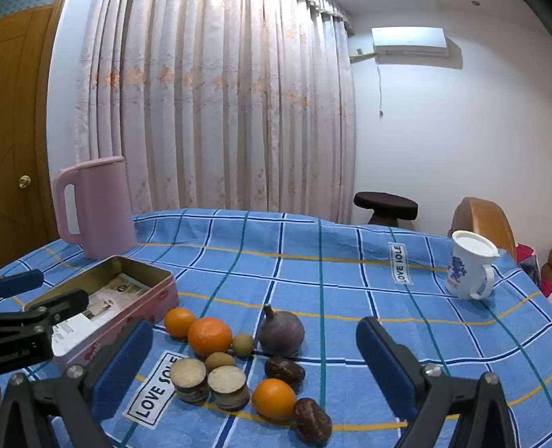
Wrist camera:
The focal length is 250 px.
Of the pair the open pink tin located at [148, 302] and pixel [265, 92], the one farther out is pixel [265, 92].
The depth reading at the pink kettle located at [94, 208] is 16.0 in.
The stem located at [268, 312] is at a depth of 9.2 in.
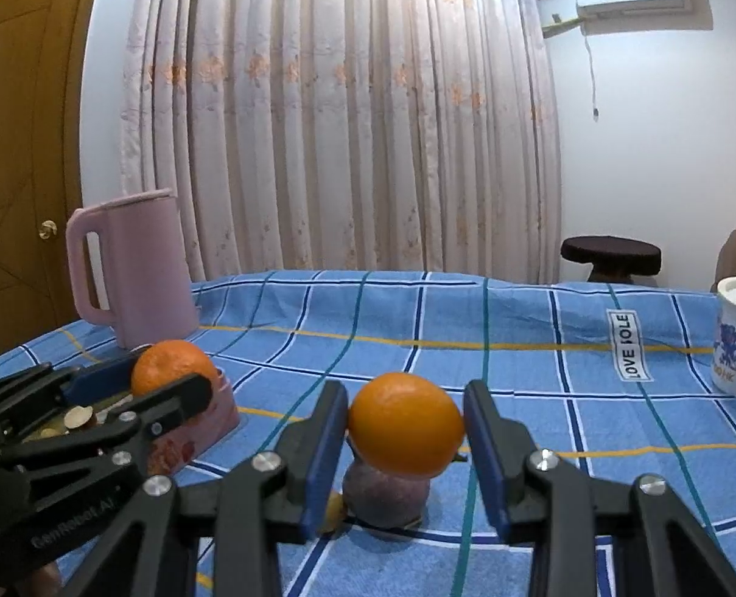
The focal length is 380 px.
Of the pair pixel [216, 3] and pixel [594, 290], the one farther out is pixel [216, 3].
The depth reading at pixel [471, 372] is 13.5 in.
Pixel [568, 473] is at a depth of 2.6 in.
